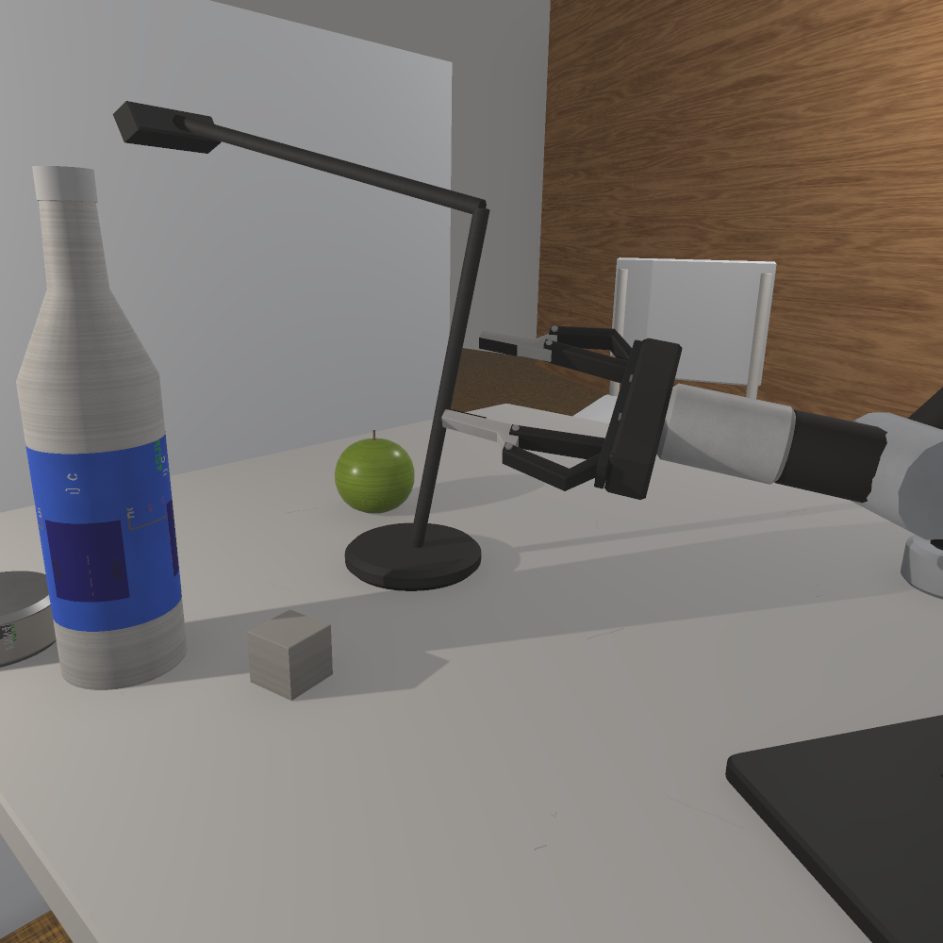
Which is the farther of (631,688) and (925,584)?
(925,584)

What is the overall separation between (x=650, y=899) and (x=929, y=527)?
0.26 m

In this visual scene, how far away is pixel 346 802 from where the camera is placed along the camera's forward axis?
378 mm

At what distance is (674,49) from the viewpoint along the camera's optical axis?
3.80 meters

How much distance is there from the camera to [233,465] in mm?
931

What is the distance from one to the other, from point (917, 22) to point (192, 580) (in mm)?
3074

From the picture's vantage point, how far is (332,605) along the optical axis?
580 millimetres

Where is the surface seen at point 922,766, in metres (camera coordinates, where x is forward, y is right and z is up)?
(0.394, 0.233, -0.152)

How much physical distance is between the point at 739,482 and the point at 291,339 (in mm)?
667

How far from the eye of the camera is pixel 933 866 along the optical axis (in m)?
0.33

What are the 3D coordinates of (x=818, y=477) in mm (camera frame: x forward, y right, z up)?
(451, 205, -4)

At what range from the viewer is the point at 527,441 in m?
0.48

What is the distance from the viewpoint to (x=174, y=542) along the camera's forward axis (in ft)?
1.60

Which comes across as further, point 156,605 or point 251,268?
point 251,268

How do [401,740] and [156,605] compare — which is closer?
[401,740]

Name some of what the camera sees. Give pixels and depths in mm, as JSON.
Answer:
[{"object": "cube", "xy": [289, 653], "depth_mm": 451}]

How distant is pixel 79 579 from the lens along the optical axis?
446mm

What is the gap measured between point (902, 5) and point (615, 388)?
1.77 m
